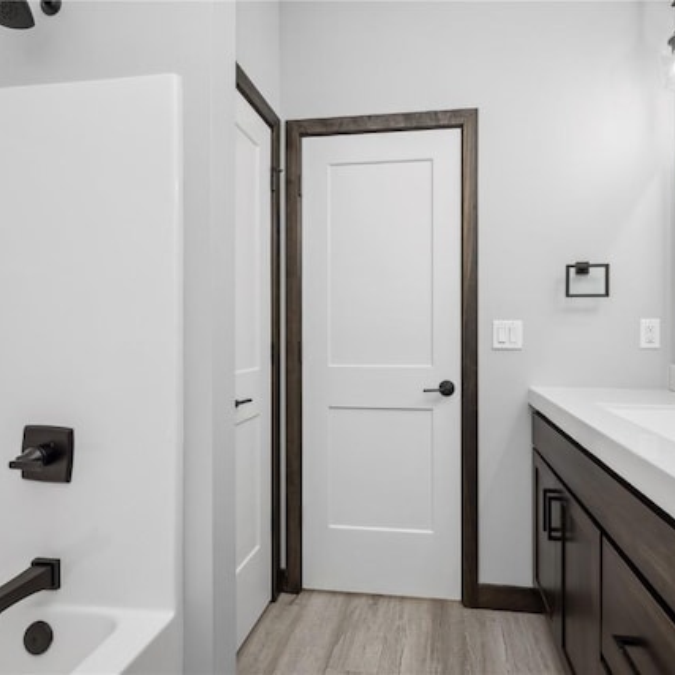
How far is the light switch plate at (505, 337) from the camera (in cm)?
201.6
